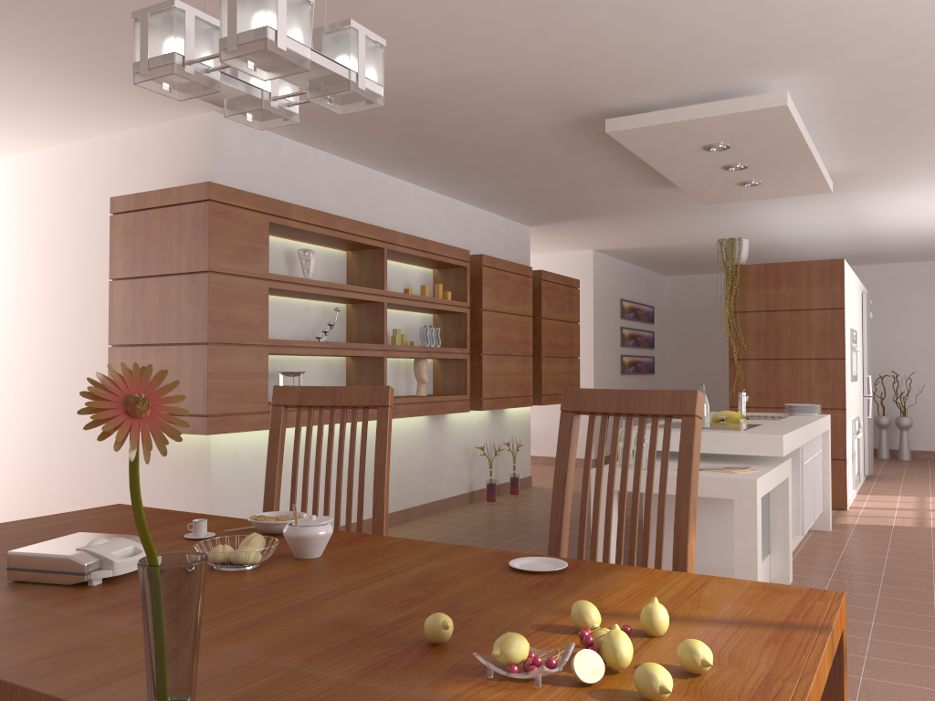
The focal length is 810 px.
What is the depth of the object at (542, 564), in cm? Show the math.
Edge pixels: (508, 564), (567, 564)
Actual size ≈ 10.8 cm
Apparent size = 567 − 508 = 59 px
Distance = focal length × actual size ÷ apparent size = 810 × 10.8 ÷ 59 = 148.3 cm
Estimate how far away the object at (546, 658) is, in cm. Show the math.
Edge pixels: (523, 669), (564, 648)
Actual size ≈ 5.5 cm
Apparent size = √((564 − 523)² + (669 − 648)²) = 46 px
Distance = focal length × actual size ÷ apparent size = 810 × 5.5 ÷ 46 = 96.8 cm
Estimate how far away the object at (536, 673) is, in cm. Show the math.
Edge pixels: (473, 655), (575, 645)
Actual size ≈ 12.2 cm
Apparent size = √((575 − 473)² + (655 − 645)²) = 102 px
Distance = focal length × actual size ÷ apparent size = 810 × 12.2 ÷ 102 = 96.9 cm
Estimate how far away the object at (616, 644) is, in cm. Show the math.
Edge pixels: (616, 624), (616, 670)
Actual size ≈ 5.5 cm
Apparent size = 670 − 624 = 46 px
Distance = focal length × actual size ÷ apparent size = 810 × 5.5 ÷ 46 = 96.8 cm
